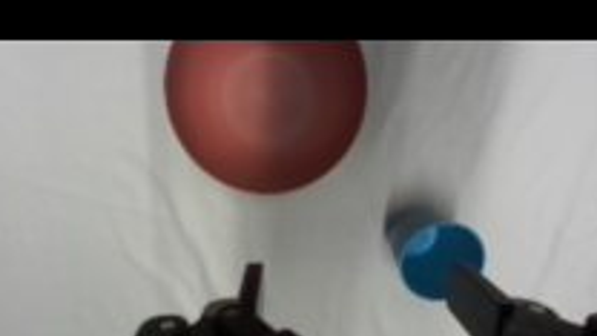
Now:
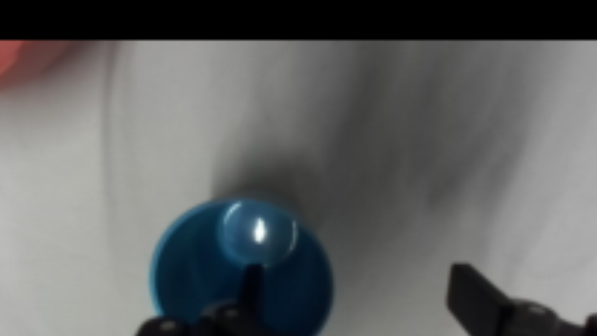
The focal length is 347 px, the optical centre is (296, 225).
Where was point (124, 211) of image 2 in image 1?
[334, 227]
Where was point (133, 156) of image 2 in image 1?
[341, 197]
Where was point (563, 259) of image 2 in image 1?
[578, 232]
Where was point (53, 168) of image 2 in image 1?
[296, 207]
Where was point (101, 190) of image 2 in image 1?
[322, 217]
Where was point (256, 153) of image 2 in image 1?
[409, 190]
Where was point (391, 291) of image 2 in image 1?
hidden
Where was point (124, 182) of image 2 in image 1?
[335, 211]
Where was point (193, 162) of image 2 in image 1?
[374, 197]
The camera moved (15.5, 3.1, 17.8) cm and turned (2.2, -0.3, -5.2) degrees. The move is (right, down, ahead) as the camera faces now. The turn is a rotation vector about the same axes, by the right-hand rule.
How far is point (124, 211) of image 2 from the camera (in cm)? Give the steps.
Match in image 1: (334, 227)
Lens distortion: small
Corrected for the turn = (334, 227) rotated by (-2.2, 0.3, 5.2) degrees = (335, 244)
Parallax in x = 335 - 124 = 211 px
Pixels from centre = 335 - 296 = 39 px
Depth = (focal length * move right - pixels from centre * move ahead) / parallax = (347 * 15.5 - 39 * 17.8) / 211 = (5378.5 - 694.2) / 211 = 4684.3 / 211 = 22.2 cm
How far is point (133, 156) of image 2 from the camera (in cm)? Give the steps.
Match in image 1: (341, 197)
Lens distortion: small
Corrected for the turn = (341, 197) rotated by (-2.2, 0.3, 5.2) degrees = (344, 215)
Parallax in x = 344 - 133 = 211 px
Pixels from centre = 344 - 296 = 48 px
Depth = (focal length * move right - pixels from centre * move ahead) / parallax = (347 * 15.5 - 48 * 17.8) / 211 = (5378.5 - 854.4) / 211 = 4524.1 / 211 = 21.4 cm
